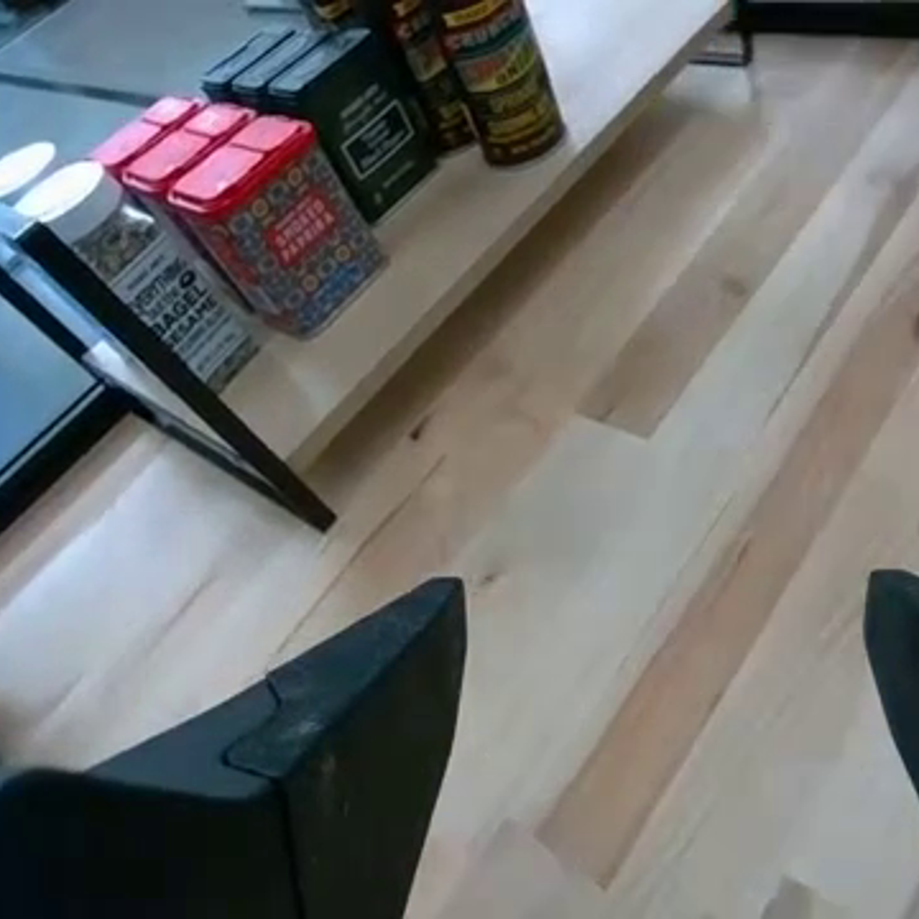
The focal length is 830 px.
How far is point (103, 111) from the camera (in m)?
3.359
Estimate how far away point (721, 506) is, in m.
0.336
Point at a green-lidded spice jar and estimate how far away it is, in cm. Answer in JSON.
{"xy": [486, 54], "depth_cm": 40.7}
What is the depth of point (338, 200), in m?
0.396
